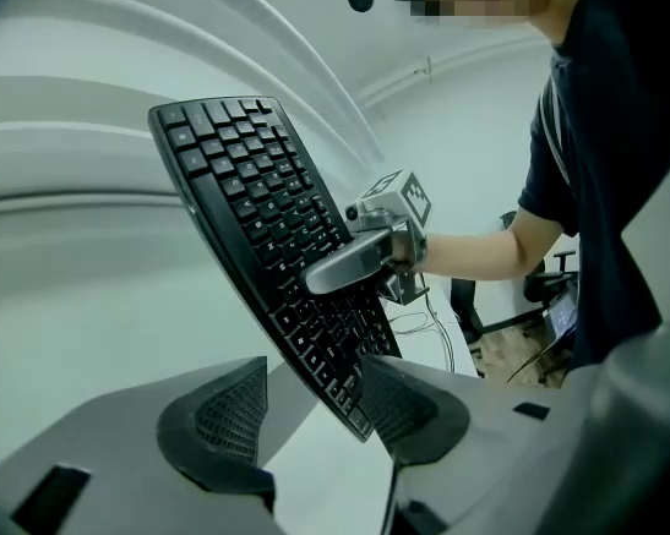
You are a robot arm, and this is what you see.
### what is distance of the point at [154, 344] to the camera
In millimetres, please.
about 432 millimetres

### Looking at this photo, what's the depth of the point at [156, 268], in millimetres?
about 514 millimetres

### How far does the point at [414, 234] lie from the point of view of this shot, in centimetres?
about 19.1 centimetres

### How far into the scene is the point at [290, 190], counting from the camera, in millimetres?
about 154 millimetres

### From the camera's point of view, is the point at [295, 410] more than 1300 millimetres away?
no

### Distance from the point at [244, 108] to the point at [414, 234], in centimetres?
about 20.8 centimetres

